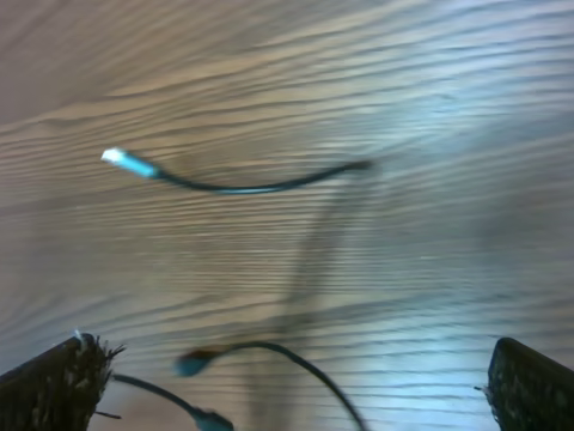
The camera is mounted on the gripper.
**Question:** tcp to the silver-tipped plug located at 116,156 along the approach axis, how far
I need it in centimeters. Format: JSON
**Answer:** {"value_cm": 22.5}

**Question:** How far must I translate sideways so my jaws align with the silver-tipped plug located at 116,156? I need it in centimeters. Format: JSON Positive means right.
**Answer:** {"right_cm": -14.9}

